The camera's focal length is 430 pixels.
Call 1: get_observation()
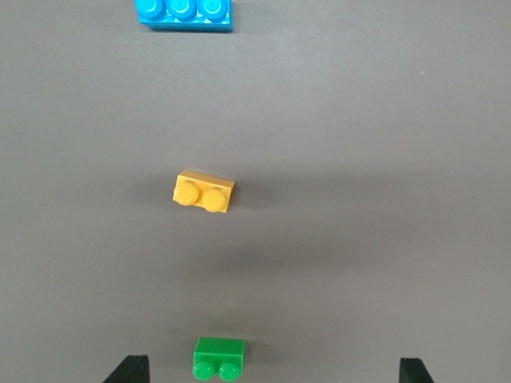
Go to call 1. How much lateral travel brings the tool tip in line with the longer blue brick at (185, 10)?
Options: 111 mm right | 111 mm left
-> 111 mm left
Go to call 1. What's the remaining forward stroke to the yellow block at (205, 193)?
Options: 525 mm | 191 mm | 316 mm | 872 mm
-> 316 mm
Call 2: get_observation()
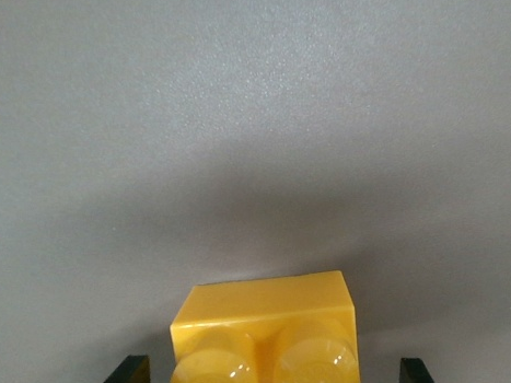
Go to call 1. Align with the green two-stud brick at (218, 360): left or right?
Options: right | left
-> left
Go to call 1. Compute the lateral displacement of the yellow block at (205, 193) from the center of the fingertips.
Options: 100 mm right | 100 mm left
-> 100 mm left
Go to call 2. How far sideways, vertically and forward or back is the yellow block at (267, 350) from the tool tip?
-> 1 mm left / 18 mm up / 26 mm back
